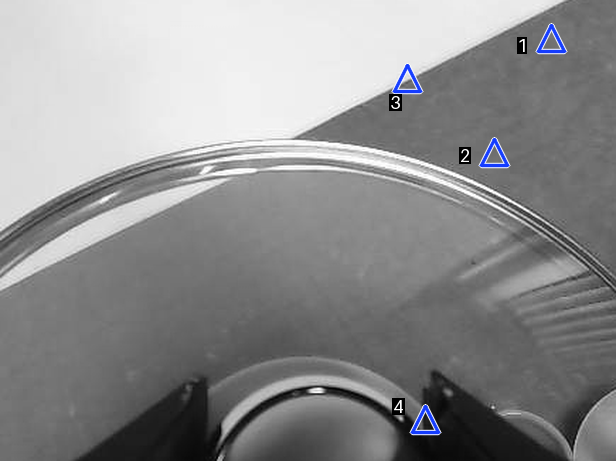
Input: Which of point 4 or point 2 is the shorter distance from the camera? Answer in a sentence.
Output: Point 4 and point 2 differ in depth, and the closer of them is point 4.
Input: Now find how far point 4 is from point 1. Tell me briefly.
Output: As the crow flies, point 1 to point 4 is 91.3cm.
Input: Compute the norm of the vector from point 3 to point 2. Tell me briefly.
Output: The distance of point 3 from point 2 is about 16.5cm.
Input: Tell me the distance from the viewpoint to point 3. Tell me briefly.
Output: Point 3 lies at roughly 87.1cm from the camera.
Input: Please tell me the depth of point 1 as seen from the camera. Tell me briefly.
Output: The photo places point 1 at a depth of 91.9cm.
